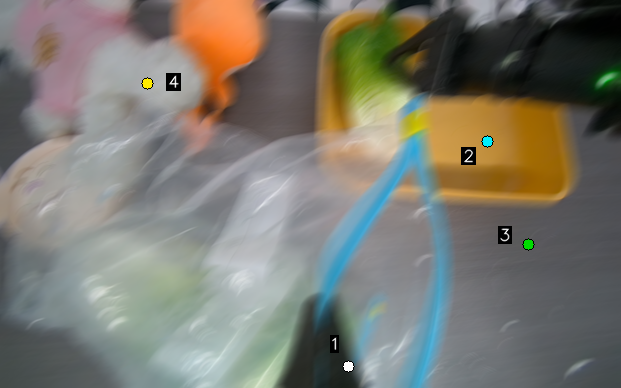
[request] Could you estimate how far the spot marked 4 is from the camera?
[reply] approximately 21.4 centimetres
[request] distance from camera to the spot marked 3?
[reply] approximately 33.8 centimetres
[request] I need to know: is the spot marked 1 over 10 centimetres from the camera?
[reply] nope
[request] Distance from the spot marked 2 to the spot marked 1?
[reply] approximately 42.1 centimetres
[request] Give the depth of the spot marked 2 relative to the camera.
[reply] approximately 35.8 centimetres
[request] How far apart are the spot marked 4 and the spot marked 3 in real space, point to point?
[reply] approximately 54.5 centimetres
